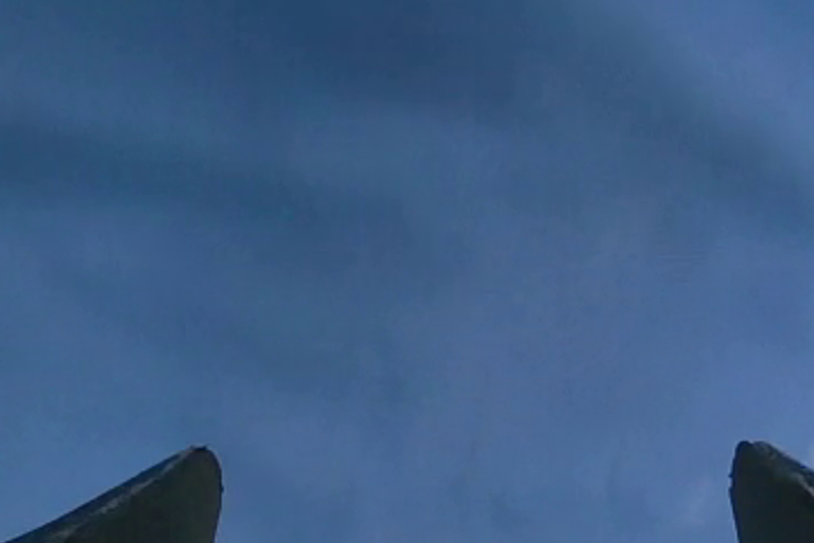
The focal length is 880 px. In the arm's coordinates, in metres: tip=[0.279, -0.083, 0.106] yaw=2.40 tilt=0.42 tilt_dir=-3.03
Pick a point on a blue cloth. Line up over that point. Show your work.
Blue cloth: pixel (457, 145)
Where the gripper would land: (385, 227)
Offset right in the image ~ 0.019 m
Offset up in the image ~ 0.020 m
Image right, in the arm's axes = (cos(yaw), sin(yaw)) = (cos(2.40), sin(2.40)) = (-0.737, 0.675)
Image up, in the arm's axes = (-sin(yaw), cos(yaw)) = (-0.675, -0.737)
Move = offset right * image right + offset up * image up = 0.019 * (-0.737, 0.675) + 0.020 * (-0.675, -0.737) = (-0.028, -0.002) m
Target = tip + move = (0.279, -0.083) + (-0.028, -0.002) = (0.251, -0.085) m
Length of the move = sqrt((-0.028)**2 + (-0.002)**2) = 0.028 m
Lined up before moving (within 0.02 m)? 0.028 >= 0.02, so no
